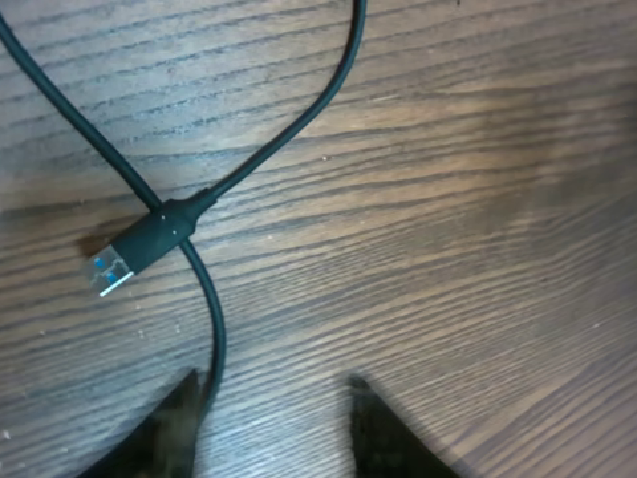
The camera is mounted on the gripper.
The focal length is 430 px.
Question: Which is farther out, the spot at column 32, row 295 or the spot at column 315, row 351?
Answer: The spot at column 315, row 351

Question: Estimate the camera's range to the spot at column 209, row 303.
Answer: 15.9 centimetres

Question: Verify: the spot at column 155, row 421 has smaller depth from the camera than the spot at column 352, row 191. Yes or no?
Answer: Yes

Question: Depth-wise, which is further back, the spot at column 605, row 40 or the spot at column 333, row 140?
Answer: The spot at column 605, row 40

